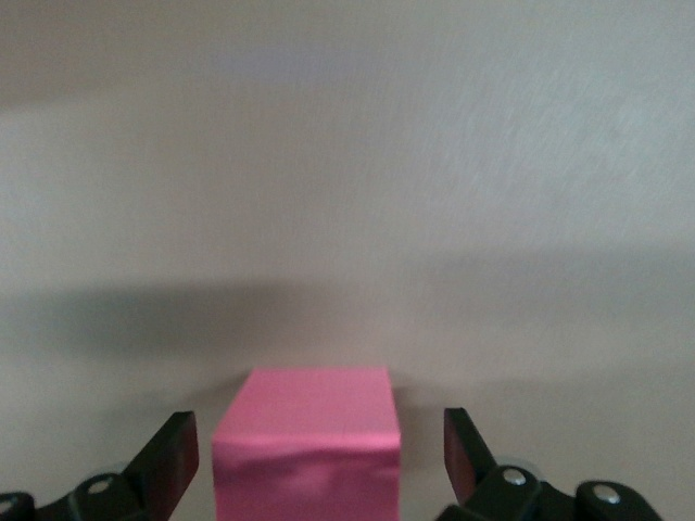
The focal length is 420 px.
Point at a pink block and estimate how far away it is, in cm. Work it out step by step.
Location: (307, 439)
Endpoints: (213, 444), (399, 444)
Apparent size = 399 - 213 = 186 px
Actual size ≈ 5.7 cm
Depth = focal length × actual size / apparent size = 420 × 5.7 / 186 = 12.9 cm
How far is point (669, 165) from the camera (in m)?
0.177
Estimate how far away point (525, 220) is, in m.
0.181
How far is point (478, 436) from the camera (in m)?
0.127
